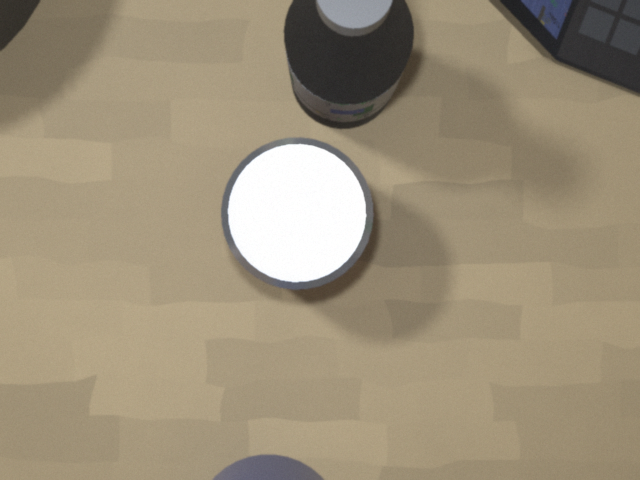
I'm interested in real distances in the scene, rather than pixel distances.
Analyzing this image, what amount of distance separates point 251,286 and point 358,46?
8.85 inches

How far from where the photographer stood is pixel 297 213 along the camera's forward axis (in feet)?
1.897

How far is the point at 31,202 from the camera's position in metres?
0.688

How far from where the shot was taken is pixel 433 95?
2.261ft

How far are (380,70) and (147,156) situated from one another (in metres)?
0.201

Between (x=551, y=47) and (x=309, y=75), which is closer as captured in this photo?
(x=309, y=75)

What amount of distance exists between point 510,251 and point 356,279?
9.0 cm

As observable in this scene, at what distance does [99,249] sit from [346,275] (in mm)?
142

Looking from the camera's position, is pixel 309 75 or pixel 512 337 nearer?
pixel 309 75

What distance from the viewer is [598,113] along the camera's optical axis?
68.9cm

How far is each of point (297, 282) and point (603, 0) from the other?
0.823ft

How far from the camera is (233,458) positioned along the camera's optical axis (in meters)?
0.687

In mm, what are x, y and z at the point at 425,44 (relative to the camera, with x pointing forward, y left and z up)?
(689, -61, 112)

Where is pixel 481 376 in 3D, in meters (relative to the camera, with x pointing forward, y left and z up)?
(0.687, -0.093, -0.078)

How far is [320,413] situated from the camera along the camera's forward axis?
687 millimetres

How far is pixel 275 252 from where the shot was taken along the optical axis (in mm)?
578

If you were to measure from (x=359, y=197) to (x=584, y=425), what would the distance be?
0.213 meters

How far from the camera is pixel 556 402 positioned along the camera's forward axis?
0.687m

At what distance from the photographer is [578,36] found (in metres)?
0.677

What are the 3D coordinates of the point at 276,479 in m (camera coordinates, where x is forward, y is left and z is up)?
(0.615, 0.022, -0.123)

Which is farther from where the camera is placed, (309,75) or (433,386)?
(433,386)
